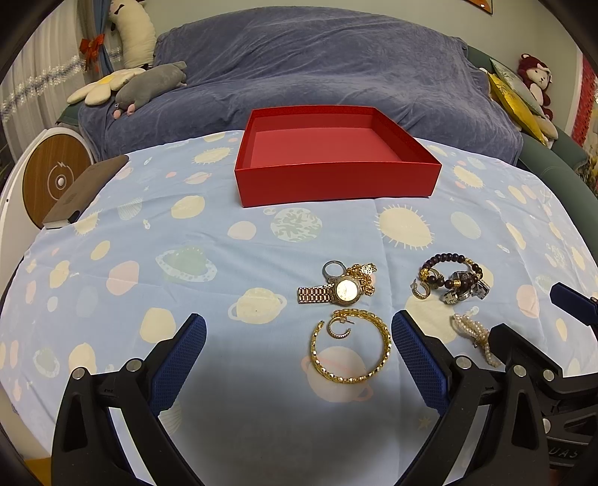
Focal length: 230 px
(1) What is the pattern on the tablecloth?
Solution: It has planets, suns and round spots in pale colours on a light blue background.
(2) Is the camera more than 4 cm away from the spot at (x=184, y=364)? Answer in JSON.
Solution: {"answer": true}
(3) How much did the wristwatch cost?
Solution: The photo can't tell.
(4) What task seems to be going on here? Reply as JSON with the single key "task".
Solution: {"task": "picking up jewellery from the table, probably to put it in the open box"}
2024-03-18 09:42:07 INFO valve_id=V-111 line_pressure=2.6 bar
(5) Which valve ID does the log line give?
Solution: The log line gives the valve ID as V-111.
